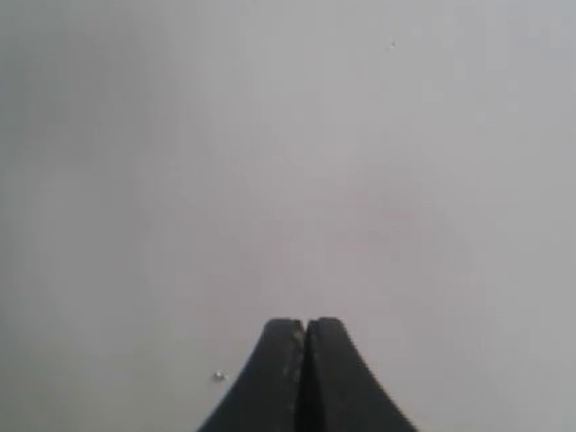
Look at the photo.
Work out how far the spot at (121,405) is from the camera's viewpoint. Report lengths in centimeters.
99.5 centimeters.
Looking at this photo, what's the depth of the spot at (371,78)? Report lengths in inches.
28.6 inches.
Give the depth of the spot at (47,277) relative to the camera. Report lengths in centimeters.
97.8 centimeters.
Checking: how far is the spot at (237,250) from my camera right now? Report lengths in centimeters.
85.2 centimeters.
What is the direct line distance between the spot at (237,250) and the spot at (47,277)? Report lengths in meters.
0.314 meters.
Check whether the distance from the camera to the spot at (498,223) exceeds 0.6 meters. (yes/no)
Yes.
